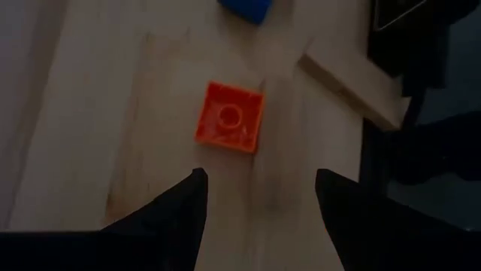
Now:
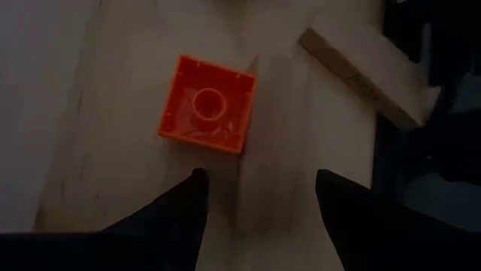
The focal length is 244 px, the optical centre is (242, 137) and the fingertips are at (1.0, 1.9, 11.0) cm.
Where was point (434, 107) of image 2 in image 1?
[405, 114]
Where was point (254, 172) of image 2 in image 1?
[264, 166]
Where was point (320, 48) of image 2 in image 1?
[314, 69]
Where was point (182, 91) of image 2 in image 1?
[212, 105]
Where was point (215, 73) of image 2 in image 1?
[235, 92]
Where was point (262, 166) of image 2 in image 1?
[270, 162]
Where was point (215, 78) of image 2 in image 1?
[235, 96]
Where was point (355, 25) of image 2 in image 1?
[342, 49]
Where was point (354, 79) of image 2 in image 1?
[342, 92]
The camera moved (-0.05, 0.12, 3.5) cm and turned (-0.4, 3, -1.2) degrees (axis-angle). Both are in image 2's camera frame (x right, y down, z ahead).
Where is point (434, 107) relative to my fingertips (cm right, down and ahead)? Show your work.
Same point in image 1: (405, 114)
Lens distortion: small
Without the rotation = (405, 114) rotated by (0.4, -3, 1.2) degrees = (388, 116)
Disparity in x = 388 − 434 = -46 px
Pixels from centre = 388 − 242 = 146 px
Depth = (focal length × move right − pixels from centre × move ahead) ÷ disparity = (244 × (-0.05) − 146 × 3.5) ÷ (-46) = (-12.2 − 511) ÷ (-46) = -523.2 ÷ (-46) = 11.4 cm
Right of the camera = (x − centre x) × depth ÷ focal length = (434 − 242) × 11.4 ÷ 244 = 9.0 cm
Down from the camera = (y − centre y) × depth ÷ focal length = (107 − 137) × 11.4 ÷ 244 = -1.4 cm
From the fingertips = (right, down, depth) − fingertips = (9.0, -1.4, 11.4) − (1.0, 1.9, 11.0) = (8.0, -3.3, 0.4) cm
Would closing now pinch that exact spot? no
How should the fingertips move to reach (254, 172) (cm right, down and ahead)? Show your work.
Same point in image 1: (264, 166)
Lens distortion: small
Without the rotation = (264, 166) rotated by (0.4, -3, 1.2) degrees = (251, 165)
Disparity in y = 165 − 172 = -7 px, too small to triangulate
Depth ≈ 11.1 cm
Right of the camera = (x − centre x) × depth ÷ focal length = (254 − 242) × 11.1 ÷ 244 = 0.5 cm
Down from the camera = (y − centre y) × depth ÷ focal length = (172 − 137) × 11.1 ÷ 244 = 1.6 cm
From the fingertips = (right, down, depth) − fingertips = (0.5, 1.6, 11.1) − (1.0, 1.9, 11.0) = (-0.5, -0.3, 0.1) cm
Would closing now pinch that exact spot? yes
